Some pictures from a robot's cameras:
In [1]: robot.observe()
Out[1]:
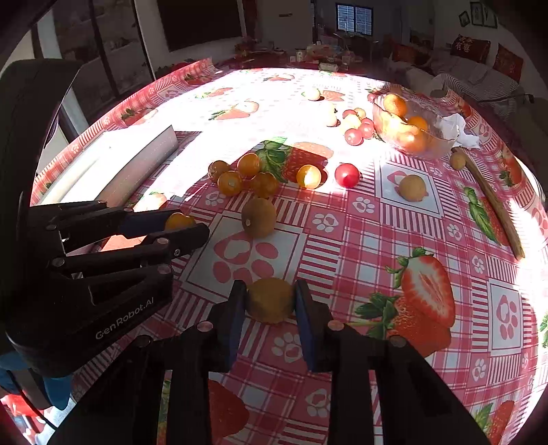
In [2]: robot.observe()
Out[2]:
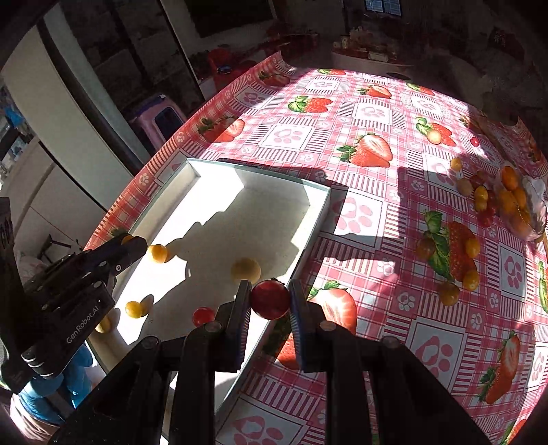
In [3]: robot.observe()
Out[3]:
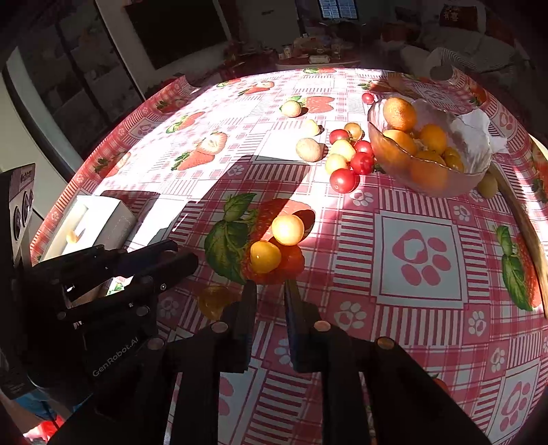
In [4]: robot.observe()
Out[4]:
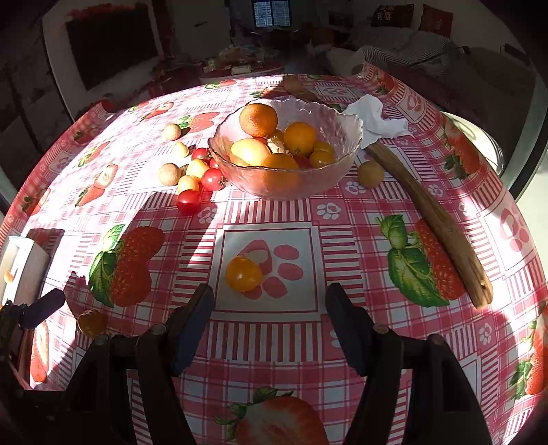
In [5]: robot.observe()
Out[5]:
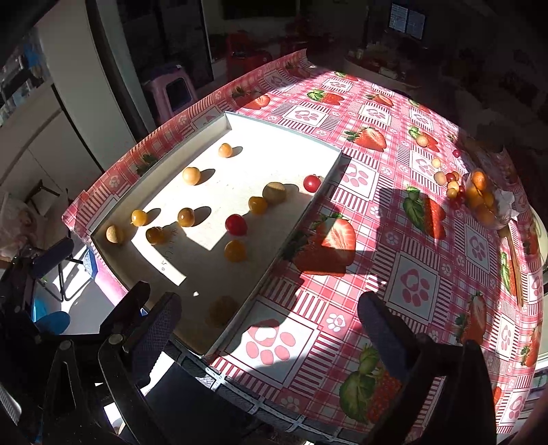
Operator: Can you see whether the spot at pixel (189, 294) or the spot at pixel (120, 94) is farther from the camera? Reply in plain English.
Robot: It would be the spot at pixel (120, 94).
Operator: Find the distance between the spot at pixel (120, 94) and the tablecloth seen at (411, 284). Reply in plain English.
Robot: About 143.5 centimetres apart.
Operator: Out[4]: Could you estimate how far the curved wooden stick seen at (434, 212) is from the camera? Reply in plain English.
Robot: It's 14.0 centimetres away.
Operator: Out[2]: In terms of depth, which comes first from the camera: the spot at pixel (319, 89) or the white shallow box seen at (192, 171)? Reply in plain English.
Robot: The white shallow box seen at (192, 171) is nearer.
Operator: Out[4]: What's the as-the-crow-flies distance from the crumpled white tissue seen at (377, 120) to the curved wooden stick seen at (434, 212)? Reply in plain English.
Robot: They're about 12.1 centimetres apart.
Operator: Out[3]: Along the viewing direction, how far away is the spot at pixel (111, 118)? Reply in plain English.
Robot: The camera is 121.1 centimetres from the spot at pixel (111, 118).
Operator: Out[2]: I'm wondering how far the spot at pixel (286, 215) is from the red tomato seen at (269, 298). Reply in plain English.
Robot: 13.6 centimetres or so.
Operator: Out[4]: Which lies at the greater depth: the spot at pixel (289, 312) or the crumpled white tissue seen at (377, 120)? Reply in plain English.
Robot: The crumpled white tissue seen at (377, 120), I'd say.
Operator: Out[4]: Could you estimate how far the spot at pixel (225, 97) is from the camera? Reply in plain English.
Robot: Around 34.2 centimetres.
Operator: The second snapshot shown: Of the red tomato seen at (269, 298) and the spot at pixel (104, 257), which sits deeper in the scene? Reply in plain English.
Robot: Looks like the spot at pixel (104, 257).
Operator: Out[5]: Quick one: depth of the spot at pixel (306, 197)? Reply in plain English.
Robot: 25.5 centimetres from the camera.
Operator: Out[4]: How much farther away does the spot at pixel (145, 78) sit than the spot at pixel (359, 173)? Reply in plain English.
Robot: The spot at pixel (145, 78) is farther by 184.0 centimetres.
